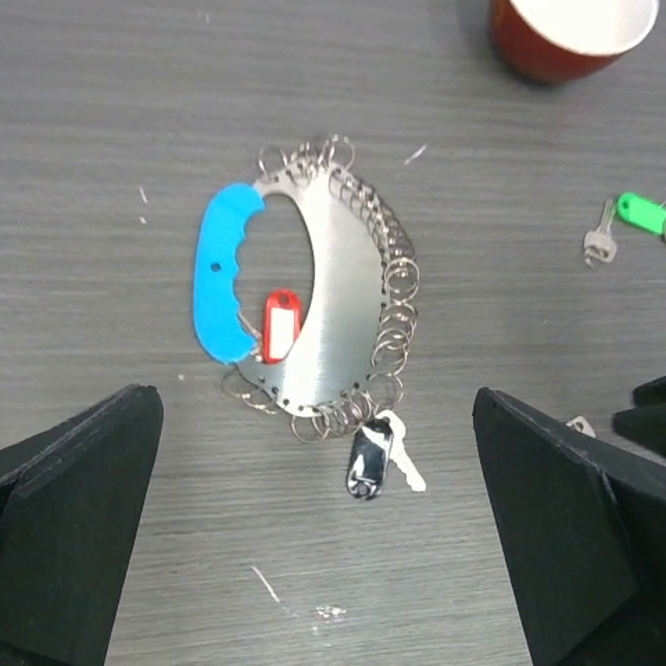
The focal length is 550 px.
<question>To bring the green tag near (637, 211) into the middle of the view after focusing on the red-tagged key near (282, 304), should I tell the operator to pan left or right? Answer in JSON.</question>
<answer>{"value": "right"}</answer>
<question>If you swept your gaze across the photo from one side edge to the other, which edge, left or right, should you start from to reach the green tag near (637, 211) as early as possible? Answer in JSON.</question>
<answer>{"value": "right"}</answer>
